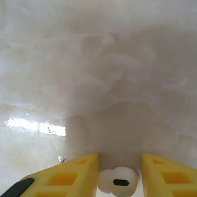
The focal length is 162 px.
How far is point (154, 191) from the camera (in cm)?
6.4
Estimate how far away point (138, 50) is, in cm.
7.5
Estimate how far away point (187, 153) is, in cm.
9.1
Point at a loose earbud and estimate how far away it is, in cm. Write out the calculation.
Location: (119, 180)
Edges: (98, 181), (137, 181)
Apparent span = 137 - 98 = 39 px
Real span: about 2.2 cm
Depth = focal length * real span / apparent span = 162 * 2.2 / 39 = 9.1 cm
